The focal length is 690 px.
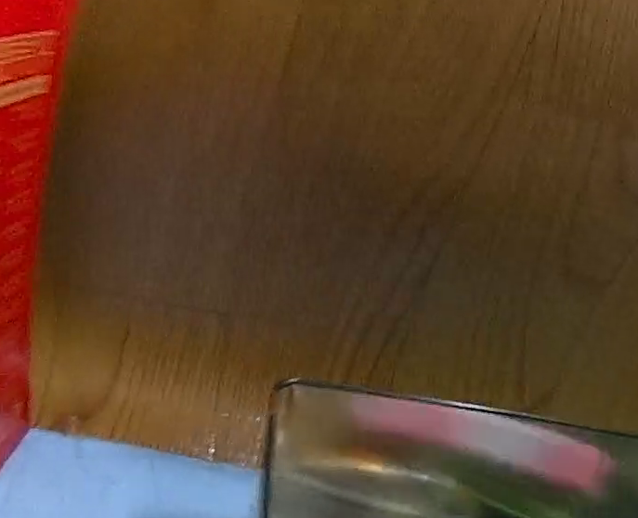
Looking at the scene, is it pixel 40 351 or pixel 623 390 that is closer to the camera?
pixel 40 351

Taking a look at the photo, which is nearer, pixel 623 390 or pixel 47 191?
pixel 47 191

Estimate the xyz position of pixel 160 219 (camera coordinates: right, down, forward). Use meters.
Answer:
(-0.072, -0.019, 0.306)

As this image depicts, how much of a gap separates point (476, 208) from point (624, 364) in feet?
0.421

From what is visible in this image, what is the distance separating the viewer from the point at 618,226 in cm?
30.0

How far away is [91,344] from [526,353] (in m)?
0.218

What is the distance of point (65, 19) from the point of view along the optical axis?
0.236 m

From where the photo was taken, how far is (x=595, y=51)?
264 mm

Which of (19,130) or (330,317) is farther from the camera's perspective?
(330,317)

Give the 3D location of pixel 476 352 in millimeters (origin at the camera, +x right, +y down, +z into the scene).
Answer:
(78, 46, 335)

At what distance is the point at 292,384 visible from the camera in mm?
239

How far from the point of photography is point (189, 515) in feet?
0.910

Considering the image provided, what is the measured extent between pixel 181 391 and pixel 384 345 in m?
0.103

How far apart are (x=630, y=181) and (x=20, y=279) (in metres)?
0.265

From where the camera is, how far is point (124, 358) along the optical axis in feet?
1.080

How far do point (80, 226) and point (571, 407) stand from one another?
27.1 cm

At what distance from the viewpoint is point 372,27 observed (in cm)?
26.8

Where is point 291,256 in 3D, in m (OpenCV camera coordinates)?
(-0.013, -0.001, 0.313)

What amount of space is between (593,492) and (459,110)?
0.168 metres

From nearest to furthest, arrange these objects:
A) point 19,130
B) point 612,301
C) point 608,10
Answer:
point 19,130
point 608,10
point 612,301

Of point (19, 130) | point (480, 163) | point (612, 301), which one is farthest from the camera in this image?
point (612, 301)

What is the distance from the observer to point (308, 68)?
277mm

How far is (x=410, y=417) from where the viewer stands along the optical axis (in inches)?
9.70
